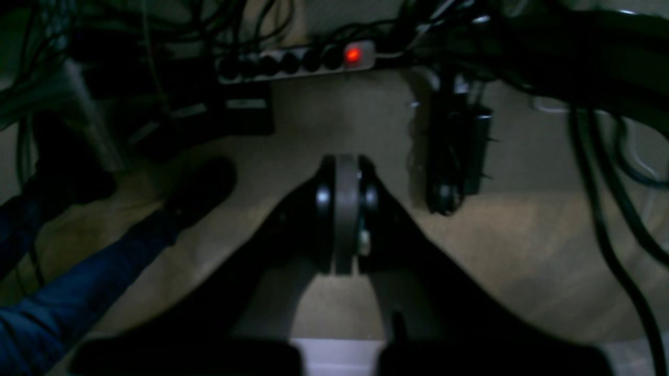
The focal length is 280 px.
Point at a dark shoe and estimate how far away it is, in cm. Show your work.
Location: (207, 188)
Edges: (177, 218), (231, 163)
Size in the image = √((231 − 177)² + (218 − 163)²) = 77 px
Actual size ≈ 16.5 cm
Distance = focal length × actual size ÷ size in the image = 280 × 16.5 ÷ 77 = 60.0 cm
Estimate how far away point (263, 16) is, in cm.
49.7
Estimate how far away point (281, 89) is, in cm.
58.4
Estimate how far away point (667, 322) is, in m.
0.802
